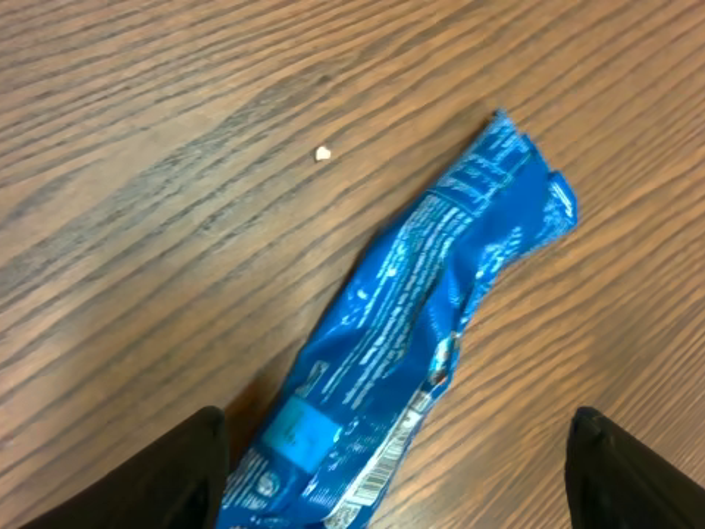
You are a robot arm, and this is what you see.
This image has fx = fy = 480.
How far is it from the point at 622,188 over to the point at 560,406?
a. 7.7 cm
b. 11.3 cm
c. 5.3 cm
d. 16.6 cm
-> b. 11.3 cm
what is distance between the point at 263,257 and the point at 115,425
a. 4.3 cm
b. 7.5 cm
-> b. 7.5 cm
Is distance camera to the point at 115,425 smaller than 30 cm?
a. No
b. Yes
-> b. Yes
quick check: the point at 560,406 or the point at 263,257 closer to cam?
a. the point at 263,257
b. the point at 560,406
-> a. the point at 263,257
